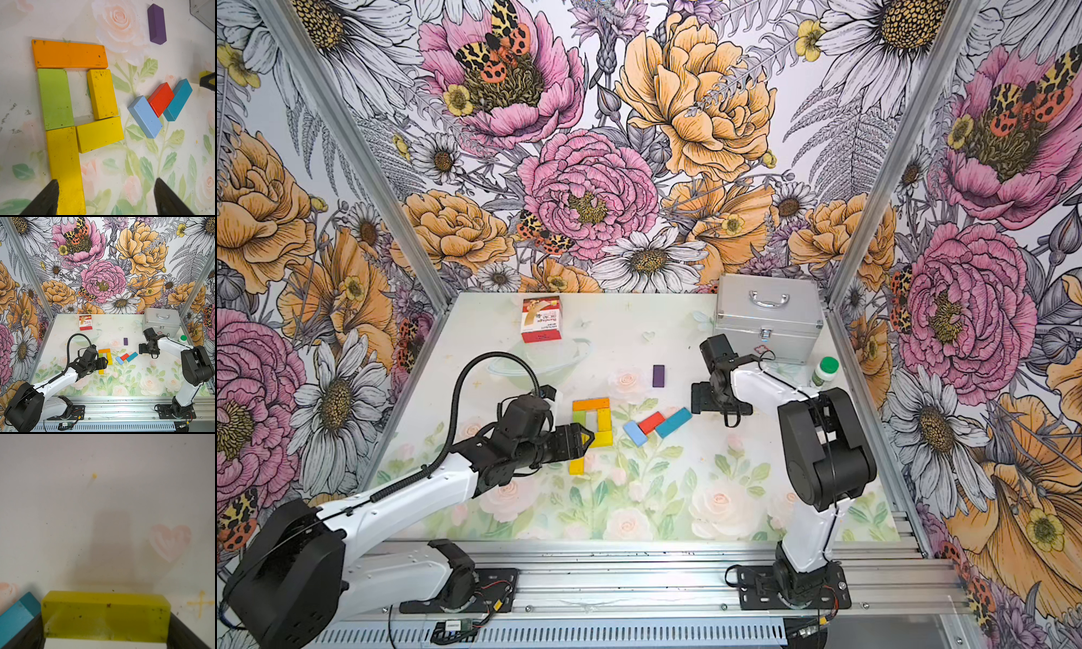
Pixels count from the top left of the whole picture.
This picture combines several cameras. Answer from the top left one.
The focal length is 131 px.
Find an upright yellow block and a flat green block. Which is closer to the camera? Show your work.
Upright yellow block: pixel (102, 94), depth ≈ 16.6 cm
Flat green block: pixel (56, 99), depth ≈ 13.8 cm
Comparison: 13.8 < 16.6
Closer to the camera: flat green block
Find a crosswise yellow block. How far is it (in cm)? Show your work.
Location: (100, 134)
Edges: (96, 121), (102, 146)
Span in the image = sqrt((102 - 96)^2 + (146 - 121)^2) = 26 px
Actual span ≈ 3.0 cm
Distance from the camera = focal length * actual span / span in the image = 131 * 3.0 / 26 = 15.1 cm
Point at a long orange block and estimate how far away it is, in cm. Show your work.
Location: (69, 54)
Edges: (33, 54), (106, 54)
Span in the image = 106 - 33 = 73 px
Actual span ≈ 8.5 cm
Distance from the camera = focal length * actual span / span in the image = 131 * 8.5 / 73 = 15.3 cm
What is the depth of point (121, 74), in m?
0.203
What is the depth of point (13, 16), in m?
0.140
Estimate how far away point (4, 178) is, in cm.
12.3
